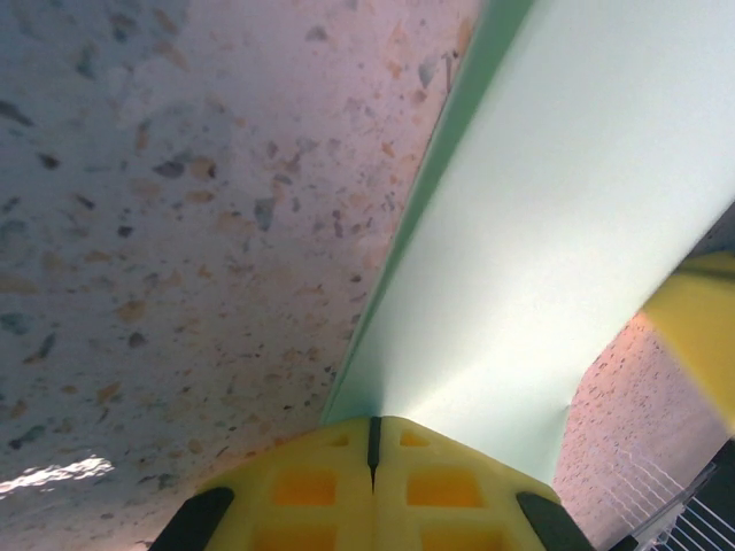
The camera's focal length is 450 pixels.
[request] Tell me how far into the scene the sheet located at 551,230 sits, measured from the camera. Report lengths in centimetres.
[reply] 8.9
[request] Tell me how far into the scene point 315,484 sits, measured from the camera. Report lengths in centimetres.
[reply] 7.1
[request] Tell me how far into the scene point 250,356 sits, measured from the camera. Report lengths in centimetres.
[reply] 6.7
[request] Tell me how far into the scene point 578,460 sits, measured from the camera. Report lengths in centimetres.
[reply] 19.9
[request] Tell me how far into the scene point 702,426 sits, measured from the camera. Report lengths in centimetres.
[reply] 34.6
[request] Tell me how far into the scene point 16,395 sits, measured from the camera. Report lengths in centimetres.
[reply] 5.1
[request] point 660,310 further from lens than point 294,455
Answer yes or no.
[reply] yes
